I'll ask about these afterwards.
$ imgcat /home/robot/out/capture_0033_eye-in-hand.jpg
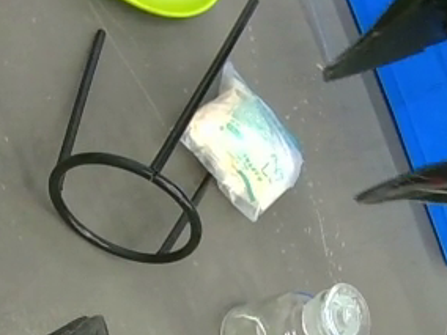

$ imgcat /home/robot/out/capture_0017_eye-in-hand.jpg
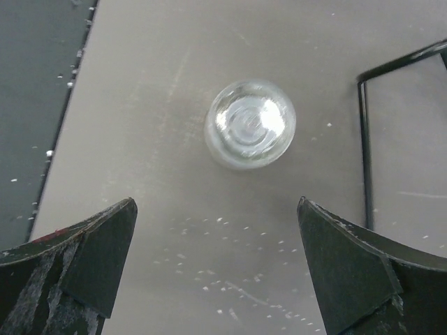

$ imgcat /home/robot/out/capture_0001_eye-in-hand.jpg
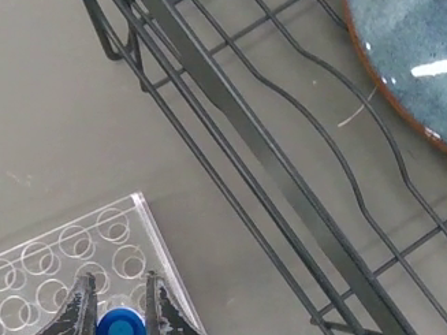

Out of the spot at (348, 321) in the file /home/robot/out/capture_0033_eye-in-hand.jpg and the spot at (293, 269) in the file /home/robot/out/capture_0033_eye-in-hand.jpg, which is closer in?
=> The spot at (348, 321) in the file /home/robot/out/capture_0033_eye-in-hand.jpg.
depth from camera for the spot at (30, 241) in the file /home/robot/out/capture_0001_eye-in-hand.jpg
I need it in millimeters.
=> 266 millimeters.
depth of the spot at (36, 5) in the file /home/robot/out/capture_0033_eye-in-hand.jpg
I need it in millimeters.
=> 385 millimeters.
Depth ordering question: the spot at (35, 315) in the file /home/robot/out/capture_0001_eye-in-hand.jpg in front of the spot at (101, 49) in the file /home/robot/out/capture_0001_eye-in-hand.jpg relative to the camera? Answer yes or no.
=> Yes.
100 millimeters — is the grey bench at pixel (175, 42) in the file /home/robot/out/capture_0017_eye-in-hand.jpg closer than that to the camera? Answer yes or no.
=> No.
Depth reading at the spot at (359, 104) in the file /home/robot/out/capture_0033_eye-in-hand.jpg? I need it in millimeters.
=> 586 millimeters.
